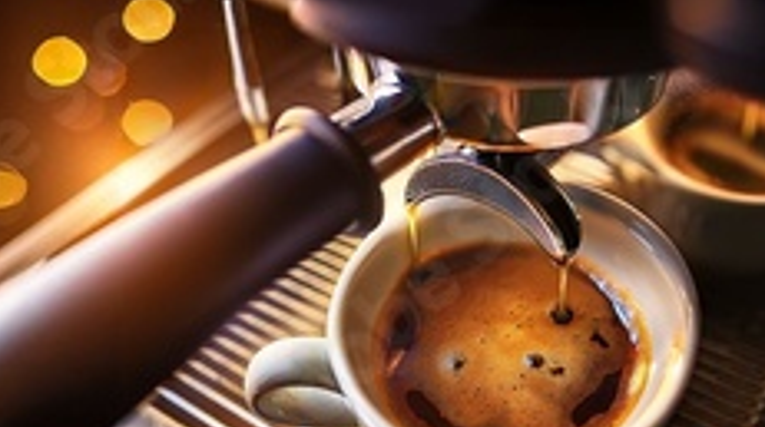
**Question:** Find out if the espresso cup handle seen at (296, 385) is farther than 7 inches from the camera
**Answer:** Yes

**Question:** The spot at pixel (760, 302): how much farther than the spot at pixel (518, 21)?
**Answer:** 5.5 inches

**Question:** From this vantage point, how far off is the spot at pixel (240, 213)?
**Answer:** 7.9 inches

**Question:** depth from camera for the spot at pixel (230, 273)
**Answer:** 7.9 inches

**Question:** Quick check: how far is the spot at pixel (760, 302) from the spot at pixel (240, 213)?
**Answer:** 6.1 inches

